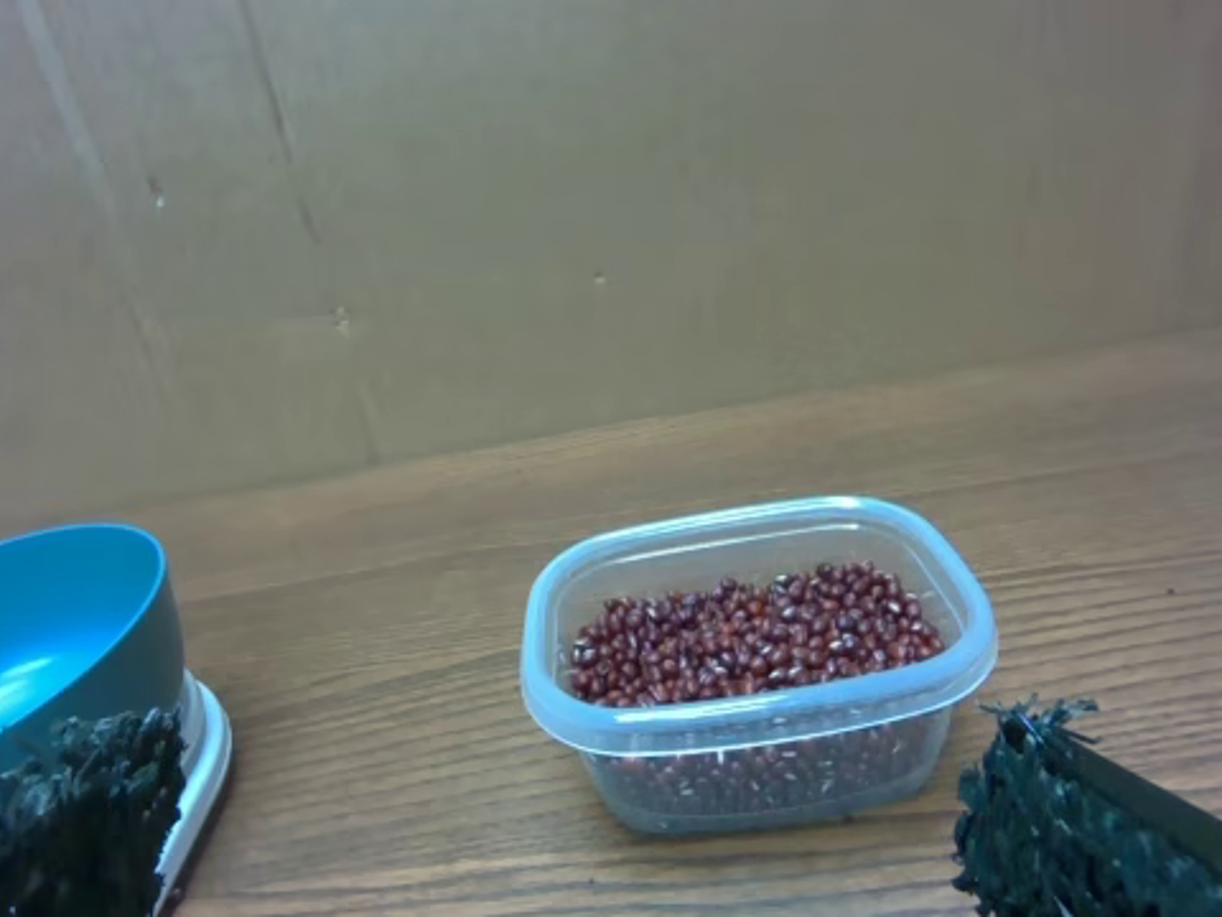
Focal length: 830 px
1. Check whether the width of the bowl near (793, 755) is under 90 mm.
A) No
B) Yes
A
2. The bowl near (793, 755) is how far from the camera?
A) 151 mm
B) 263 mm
B
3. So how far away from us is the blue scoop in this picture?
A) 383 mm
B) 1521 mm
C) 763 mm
A
